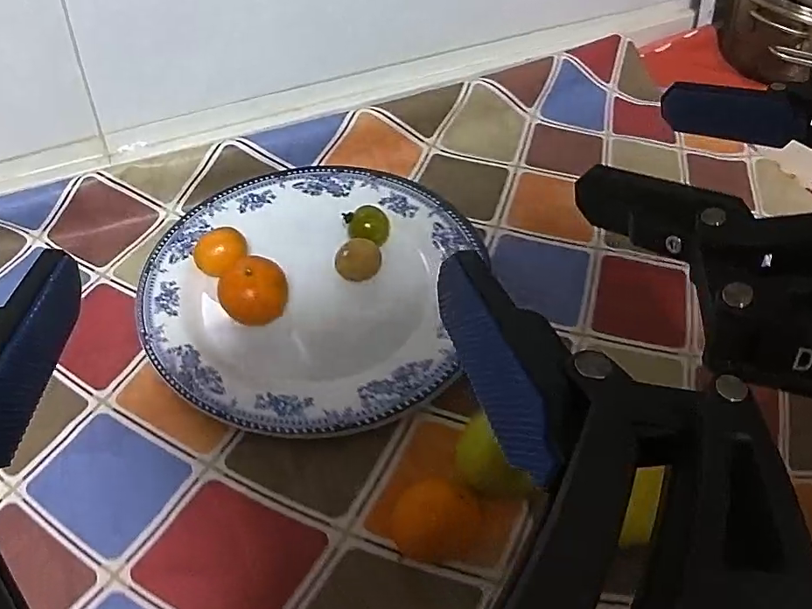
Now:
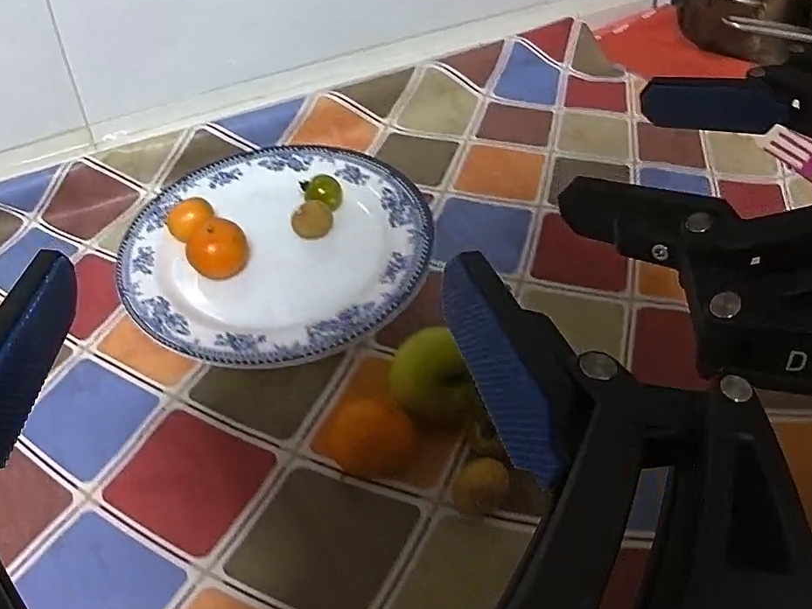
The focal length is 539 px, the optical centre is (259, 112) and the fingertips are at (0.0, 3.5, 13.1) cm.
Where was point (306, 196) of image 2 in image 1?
[351, 232]
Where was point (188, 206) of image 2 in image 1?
[218, 238]
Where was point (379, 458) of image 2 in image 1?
[440, 539]
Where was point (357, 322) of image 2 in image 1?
[415, 384]
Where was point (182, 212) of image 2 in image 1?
[212, 244]
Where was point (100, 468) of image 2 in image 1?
[126, 545]
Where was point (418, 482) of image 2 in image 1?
[480, 562]
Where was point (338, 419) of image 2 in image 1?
[395, 496]
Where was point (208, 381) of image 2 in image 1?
[247, 449]
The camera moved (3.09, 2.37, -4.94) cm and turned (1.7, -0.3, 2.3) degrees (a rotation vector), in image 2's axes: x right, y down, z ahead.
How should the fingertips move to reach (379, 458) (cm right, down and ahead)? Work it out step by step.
Same point in image 1: (440, 539)
Lens distortion: too large to triangulate
Depth by eye ~ 19.8 cm
Right of the camera ~ 5.3 cm
Down from the camera ~ 15.3 cm
Offset = (right, down, depth) - fingertips = (5.3, 15.3, 19.8) - (0.0, 3.5, 13.1) = (5.3, 11.8, 6.7) cm
Between the fingers? no
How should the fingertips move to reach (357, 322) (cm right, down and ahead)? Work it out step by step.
Same point in image 1: (415, 384)
Lens distortion: too large to triangulate
Depth by eye ~ 28.8 cm
Right of the camera ~ 5.6 cm
Down from the camera ~ 12.0 cm
Offset = (right, down, depth) - fingertips = (5.6, 12.0, 28.8) - (0.0, 3.5, 13.1) = (5.6, 8.5, 15.7) cm
Between the fingers? no
